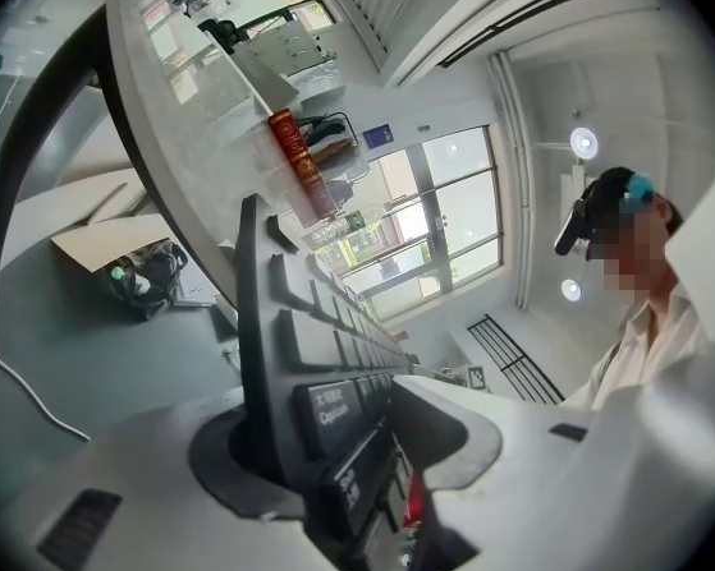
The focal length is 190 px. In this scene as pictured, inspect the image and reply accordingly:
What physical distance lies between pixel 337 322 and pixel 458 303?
513.8 cm

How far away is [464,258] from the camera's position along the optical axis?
4.342 m

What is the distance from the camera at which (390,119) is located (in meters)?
2.503

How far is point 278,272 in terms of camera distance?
0.217ft

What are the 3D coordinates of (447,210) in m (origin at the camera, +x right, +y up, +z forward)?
(1.883, 1.567, 3.700)

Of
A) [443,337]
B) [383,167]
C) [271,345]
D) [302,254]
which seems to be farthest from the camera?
[443,337]

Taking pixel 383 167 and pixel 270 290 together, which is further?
pixel 383 167

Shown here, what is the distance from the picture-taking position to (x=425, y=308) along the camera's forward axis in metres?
4.491

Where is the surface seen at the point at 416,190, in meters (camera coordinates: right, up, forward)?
(1.158, 1.833, 3.453)

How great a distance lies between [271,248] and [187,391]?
2.302ft

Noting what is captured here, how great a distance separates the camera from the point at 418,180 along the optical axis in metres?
3.324

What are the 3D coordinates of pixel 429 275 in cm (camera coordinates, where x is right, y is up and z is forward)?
(166.3, 23.4, 434.8)

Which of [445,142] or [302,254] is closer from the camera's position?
[302,254]

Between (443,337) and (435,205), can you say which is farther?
(443,337)

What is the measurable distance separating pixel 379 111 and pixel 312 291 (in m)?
3.617

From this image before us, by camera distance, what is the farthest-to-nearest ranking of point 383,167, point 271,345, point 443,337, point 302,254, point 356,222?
point 443,337 > point 383,167 > point 356,222 > point 302,254 > point 271,345

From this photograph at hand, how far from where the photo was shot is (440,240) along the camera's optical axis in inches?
157.23

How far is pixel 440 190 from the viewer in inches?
137.12

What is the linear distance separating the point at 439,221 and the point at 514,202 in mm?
1976

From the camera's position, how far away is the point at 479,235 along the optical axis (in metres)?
4.150

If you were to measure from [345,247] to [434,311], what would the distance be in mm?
2603

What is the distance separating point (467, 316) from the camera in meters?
4.812

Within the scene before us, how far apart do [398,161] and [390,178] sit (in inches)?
13.34
